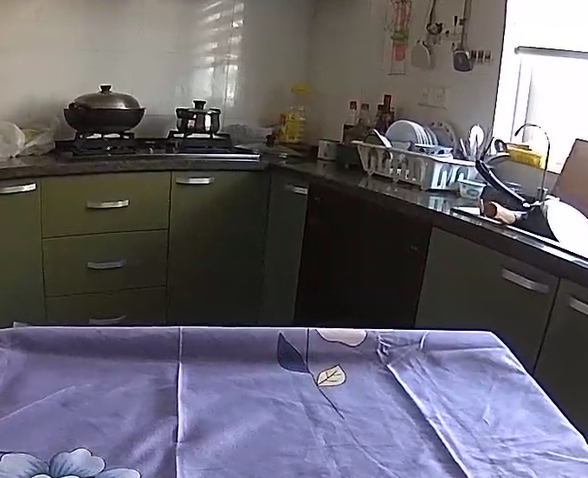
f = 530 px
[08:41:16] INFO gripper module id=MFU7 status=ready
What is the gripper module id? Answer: The gripper module id is MFU7.
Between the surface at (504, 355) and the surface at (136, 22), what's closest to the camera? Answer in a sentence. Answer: Of the surface at (136, 22) and the surface at (504, 355), the one nearer the lens is the surface at (504, 355).
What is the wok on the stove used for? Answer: It is normally used for cooking food, such as stir-frying.
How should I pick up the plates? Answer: One at a time, gripping the rim gently.
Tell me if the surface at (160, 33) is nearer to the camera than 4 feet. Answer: No.
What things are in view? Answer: There are pots on a stove, a dish rack with plates, bottles, hanging utensils, a sink, green cabinets and a cloth-covered table.
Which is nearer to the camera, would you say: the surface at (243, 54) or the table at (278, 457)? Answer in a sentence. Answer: Of the surface at (243, 54) and the table at (278, 457), the camera is closer to the table at (278, 457).
